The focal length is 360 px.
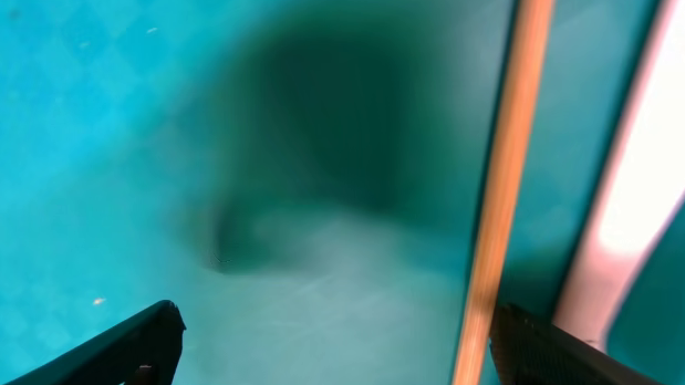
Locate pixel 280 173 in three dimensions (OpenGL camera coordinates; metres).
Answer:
(-0.017, 0.005, -0.100)

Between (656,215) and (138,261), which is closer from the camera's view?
(656,215)

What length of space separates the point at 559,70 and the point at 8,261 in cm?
18.1

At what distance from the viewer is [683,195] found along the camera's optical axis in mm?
82

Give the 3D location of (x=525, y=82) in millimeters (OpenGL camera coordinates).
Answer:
(42, 25, -83)

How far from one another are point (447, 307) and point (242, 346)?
68mm

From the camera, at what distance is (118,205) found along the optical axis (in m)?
0.111

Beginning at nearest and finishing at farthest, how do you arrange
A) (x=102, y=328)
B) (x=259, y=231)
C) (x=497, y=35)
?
1. (x=497, y=35)
2. (x=259, y=231)
3. (x=102, y=328)

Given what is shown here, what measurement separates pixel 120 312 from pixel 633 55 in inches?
6.48

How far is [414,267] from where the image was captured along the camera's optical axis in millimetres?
102

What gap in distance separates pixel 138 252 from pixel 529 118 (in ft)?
0.394

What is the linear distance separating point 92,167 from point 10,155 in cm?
3.0

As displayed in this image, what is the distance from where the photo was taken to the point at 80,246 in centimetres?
11.8

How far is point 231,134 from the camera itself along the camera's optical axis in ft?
0.325

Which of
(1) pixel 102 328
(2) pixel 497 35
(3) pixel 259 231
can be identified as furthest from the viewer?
(1) pixel 102 328

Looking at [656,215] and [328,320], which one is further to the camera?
[328,320]

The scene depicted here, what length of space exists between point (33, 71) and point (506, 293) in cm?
15.0

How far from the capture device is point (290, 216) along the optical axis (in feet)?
0.338

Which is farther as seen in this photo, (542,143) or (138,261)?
(138,261)

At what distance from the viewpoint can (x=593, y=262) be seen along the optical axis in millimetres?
89

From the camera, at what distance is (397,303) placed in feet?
0.346

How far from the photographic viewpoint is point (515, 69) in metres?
0.083

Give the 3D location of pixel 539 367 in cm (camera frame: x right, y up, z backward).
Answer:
(4.1, -3.7, -7.5)
